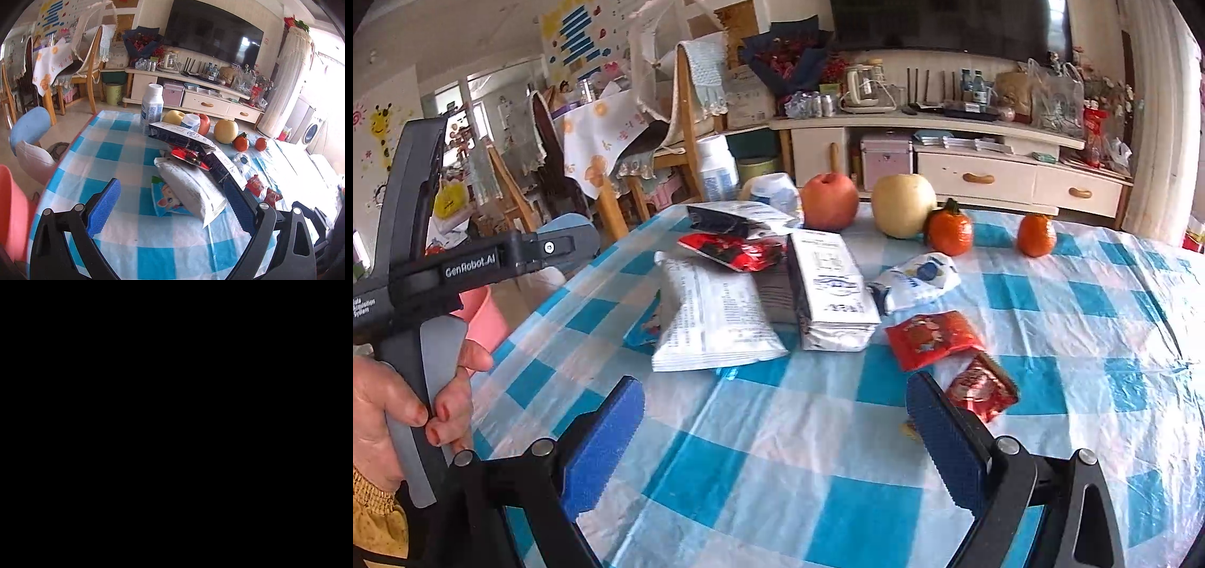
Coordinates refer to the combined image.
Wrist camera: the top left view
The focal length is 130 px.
Could you check if the blue-checked table at (x=121, y=241) is closer to the camera than 30 centimetres? Yes or no?
yes
How far does the cartoon wrapper at (x=166, y=200) lie from the point of view of this shot? Answer in centimeters.
20 centimetres
Judging by depth only, is the white wrapper at (x=194, y=189) nearer to the viewer than the white bottle at (x=151, y=105)? Yes or no?
yes
Under 10 centimetres from the camera, the red wrapper at (x=190, y=156)? Yes or no?
no
Tell me the distance from the viewpoint to the black-and-white carton at (x=181, y=135). Answer in centimeters.
26 centimetres
